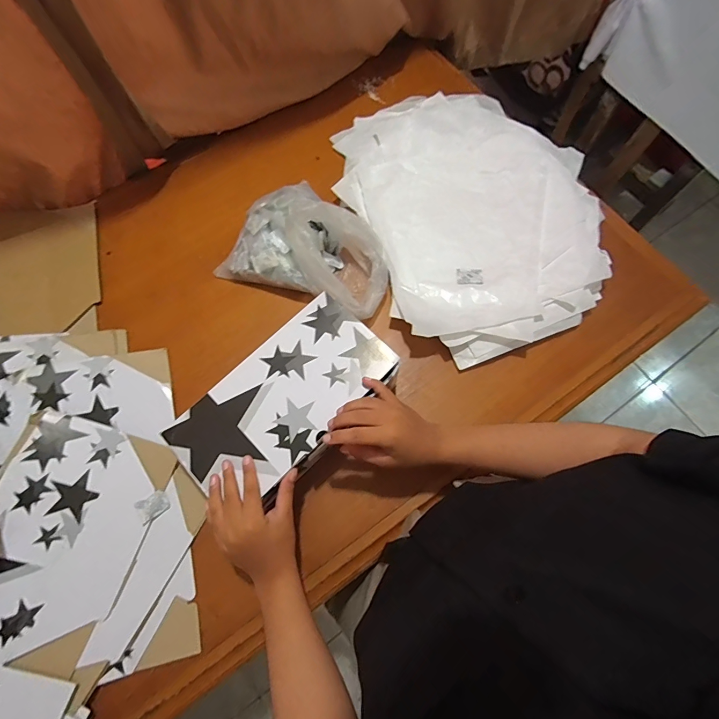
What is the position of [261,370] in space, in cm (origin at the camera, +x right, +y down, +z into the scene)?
(-12.8, 1.4, 50.1)

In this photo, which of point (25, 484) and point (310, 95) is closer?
point (25, 484)

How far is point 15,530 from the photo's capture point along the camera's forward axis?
1.570ft

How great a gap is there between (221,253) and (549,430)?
1.907 ft

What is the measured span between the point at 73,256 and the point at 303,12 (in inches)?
21.79

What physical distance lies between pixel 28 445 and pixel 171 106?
56.6 cm

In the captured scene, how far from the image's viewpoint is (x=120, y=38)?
54.2 centimetres

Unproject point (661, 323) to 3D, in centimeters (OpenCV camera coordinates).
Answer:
(48.0, -5.7, 61.3)

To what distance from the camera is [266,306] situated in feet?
2.10

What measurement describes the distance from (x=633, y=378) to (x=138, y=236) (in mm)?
1582

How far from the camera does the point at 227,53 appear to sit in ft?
2.09

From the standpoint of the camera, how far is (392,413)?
1.481 feet

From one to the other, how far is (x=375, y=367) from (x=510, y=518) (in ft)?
0.78

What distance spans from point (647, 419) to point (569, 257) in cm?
105.7

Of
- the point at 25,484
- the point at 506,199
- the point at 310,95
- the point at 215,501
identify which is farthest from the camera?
the point at 310,95

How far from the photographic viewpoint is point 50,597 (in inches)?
18.66

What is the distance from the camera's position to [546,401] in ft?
1.91

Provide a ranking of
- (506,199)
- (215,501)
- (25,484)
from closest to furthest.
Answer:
(215,501)
(25,484)
(506,199)

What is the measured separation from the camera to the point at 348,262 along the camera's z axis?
25.48 inches

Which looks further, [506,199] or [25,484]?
[506,199]

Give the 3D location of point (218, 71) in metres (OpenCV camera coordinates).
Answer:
(-0.240, -0.491, 0.656)

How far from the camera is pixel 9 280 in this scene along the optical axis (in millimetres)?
631

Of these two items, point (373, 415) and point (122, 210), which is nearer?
point (373, 415)
